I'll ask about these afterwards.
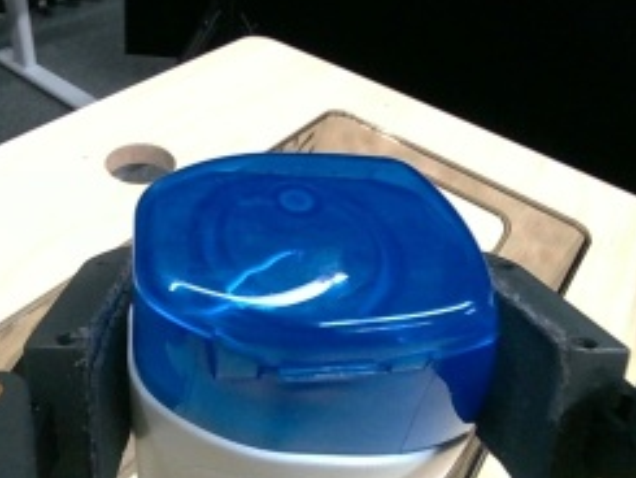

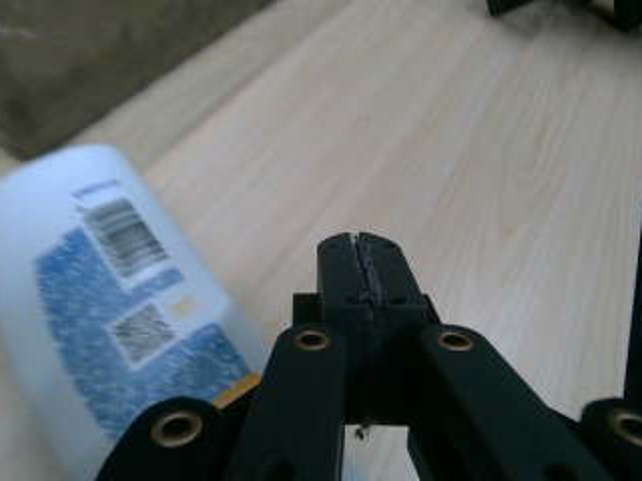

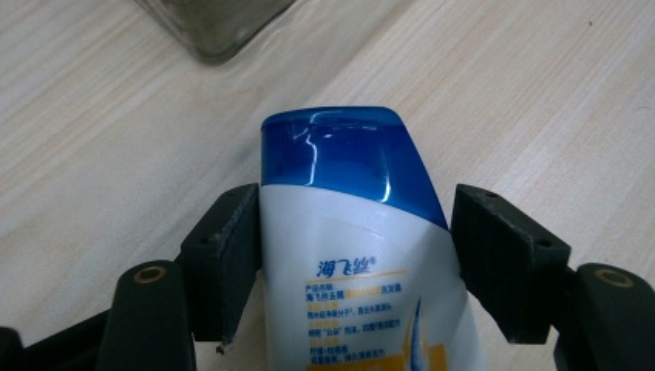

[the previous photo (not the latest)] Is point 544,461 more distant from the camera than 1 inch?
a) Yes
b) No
a
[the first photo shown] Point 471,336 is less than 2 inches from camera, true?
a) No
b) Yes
a
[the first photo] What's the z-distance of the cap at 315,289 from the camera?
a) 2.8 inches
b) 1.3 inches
a
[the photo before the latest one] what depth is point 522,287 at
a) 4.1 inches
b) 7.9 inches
b
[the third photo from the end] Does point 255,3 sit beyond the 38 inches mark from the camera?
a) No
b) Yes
b
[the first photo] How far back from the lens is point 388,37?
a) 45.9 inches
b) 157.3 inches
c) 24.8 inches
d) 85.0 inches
a
